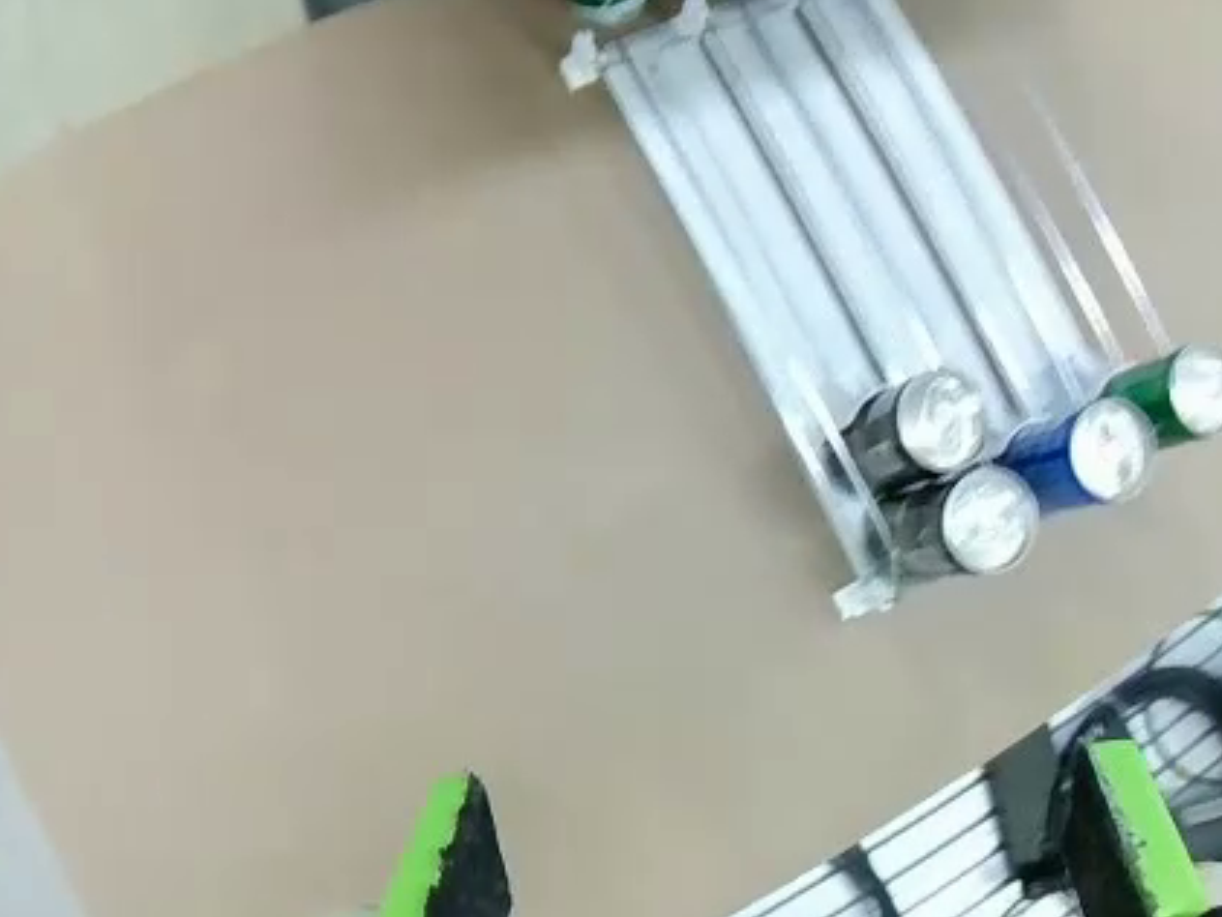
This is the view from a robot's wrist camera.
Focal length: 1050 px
- Hey, the place where the silver-topped can @ (921, 430) is: how would the green can @ (1191, 393) have to move to get there, in the camera's left/right, up/down and forward/back?
[A] right: 0.158 m, then up: 0.024 m, then back: 0.021 m [B] left: 0.158 m, then down: 0.024 m, then back: 0.021 m [C] left: 0.158 m, then up: 0.024 m, then back: 0.021 m [D] right: 0.158 m, then down: 0.024 m, then back: 0.021 m
- [B] left: 0.158 m, then down: 0.024 m, then back: 0.021 m
- is the silver-topped can @ (921, 430) too wide for a gripper opening of 0.08 m?
[A] Yes [B] No
- [B] No
- Which direction must the blue can @ (1084, 459) be moved, horizontally, to be centred in the photograph?
[A] right [B] left
- [B] left
- Hey, can you tell me if the blue can @ (1084, 459) is wider than 0.021 m?
[A] No [B] Yes
- [B] Yes
